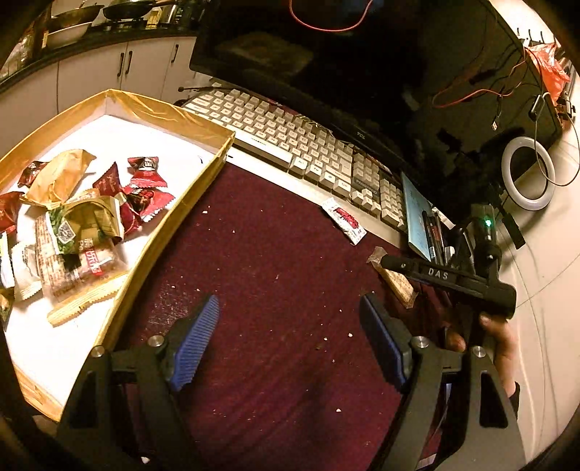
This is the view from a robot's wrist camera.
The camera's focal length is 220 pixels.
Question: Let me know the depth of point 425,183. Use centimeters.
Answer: 40.3 centimetres

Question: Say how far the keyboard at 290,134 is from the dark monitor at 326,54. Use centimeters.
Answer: 15.5 centimetres

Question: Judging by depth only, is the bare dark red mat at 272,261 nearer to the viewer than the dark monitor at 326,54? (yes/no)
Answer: yes

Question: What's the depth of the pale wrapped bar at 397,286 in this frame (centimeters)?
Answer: 26.0 centimetres

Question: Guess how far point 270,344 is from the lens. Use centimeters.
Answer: 16.1 centimetres

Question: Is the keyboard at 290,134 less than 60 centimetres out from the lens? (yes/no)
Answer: yes

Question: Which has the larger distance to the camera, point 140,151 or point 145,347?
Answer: point 140,151

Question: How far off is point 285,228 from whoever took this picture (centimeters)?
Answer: 24.5 centimetres

